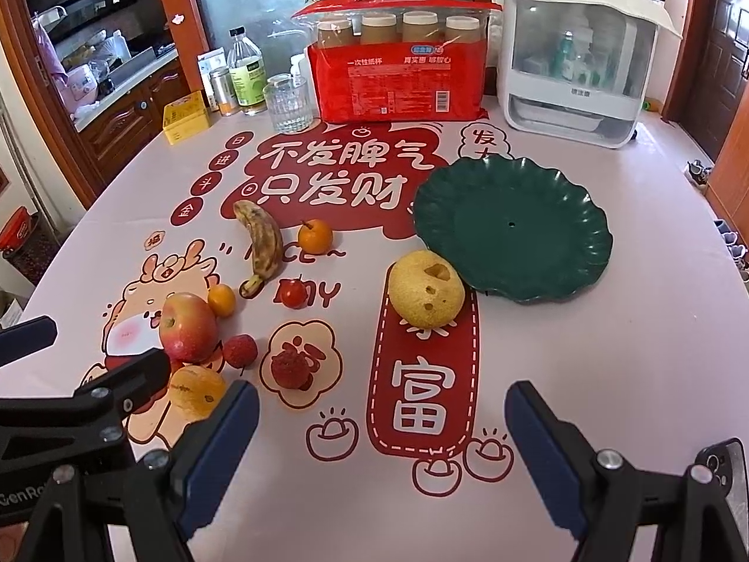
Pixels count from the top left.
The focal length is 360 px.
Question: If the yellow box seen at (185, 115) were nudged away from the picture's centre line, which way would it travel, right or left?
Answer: Left

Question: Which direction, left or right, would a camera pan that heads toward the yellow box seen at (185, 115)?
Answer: Left

